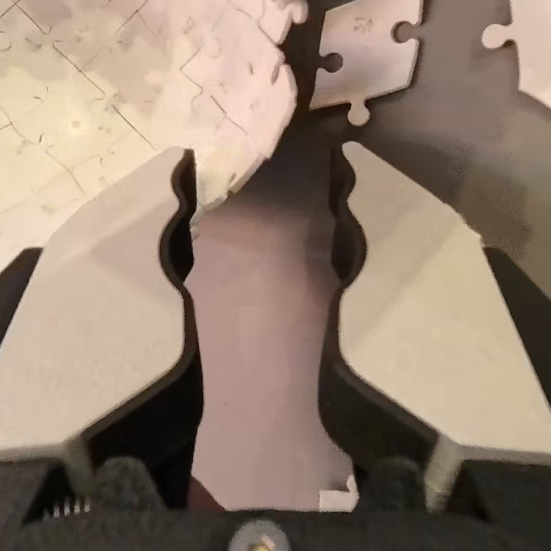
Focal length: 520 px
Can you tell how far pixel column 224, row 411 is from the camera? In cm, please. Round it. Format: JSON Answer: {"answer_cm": 18}
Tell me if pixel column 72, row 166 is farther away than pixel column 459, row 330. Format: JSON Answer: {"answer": true}
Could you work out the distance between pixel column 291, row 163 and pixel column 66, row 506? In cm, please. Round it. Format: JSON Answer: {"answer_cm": 11}
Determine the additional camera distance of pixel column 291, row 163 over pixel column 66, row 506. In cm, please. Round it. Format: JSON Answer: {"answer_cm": 8}
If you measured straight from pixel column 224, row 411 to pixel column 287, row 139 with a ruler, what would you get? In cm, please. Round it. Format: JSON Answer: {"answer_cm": 9}
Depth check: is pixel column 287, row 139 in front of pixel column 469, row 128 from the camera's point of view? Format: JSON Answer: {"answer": false}
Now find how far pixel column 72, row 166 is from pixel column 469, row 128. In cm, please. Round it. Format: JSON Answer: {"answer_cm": 11}
